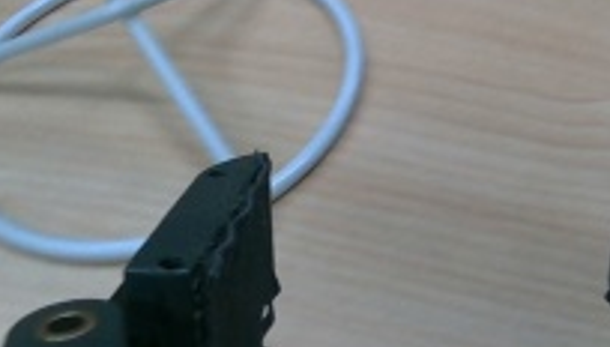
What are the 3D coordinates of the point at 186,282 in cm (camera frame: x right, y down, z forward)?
(-1.2, 1.1, 7.0)

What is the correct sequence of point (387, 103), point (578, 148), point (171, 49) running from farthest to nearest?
point (171, 49), point (387, 103), point (578, 148)

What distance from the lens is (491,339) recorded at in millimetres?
152

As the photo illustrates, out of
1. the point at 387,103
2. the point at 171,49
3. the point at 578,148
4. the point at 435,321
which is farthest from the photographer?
the point at 171,49

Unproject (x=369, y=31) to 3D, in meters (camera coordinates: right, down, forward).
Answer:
(0.023, -0.049, 0.224)

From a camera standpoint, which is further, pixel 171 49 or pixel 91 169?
pixel 171 49

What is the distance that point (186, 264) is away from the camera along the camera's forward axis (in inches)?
2.82

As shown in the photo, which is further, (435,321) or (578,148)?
(578,148)

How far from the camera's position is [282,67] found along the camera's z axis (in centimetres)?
21.9

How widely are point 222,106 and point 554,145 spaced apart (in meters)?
0.104

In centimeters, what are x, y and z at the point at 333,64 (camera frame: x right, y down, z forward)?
(1.0, -3.6, 21.7)

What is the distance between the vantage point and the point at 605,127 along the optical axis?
184mm

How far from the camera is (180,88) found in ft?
0.632

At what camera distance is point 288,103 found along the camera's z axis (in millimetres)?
208

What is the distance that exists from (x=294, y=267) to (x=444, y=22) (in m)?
0.105

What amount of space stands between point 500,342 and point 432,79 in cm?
9.0

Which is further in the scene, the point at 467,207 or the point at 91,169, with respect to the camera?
the point at 91,169

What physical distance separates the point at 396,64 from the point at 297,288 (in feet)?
0.278

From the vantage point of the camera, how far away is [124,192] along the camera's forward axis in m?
0.197

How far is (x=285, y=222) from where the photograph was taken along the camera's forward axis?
0.596 feet

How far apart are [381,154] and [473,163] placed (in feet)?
0.089

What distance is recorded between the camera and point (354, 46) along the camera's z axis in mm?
213

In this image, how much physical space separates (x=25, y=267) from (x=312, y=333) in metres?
0.082
